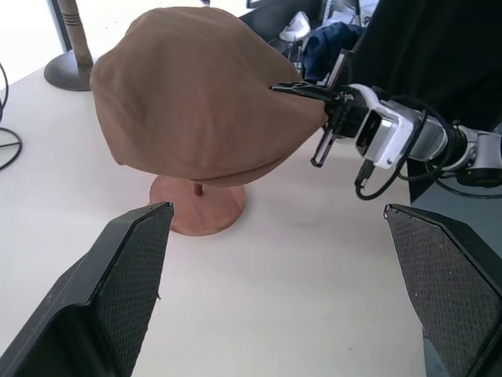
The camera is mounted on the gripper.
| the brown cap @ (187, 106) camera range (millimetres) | 260 |
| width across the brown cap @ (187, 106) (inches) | 7 |
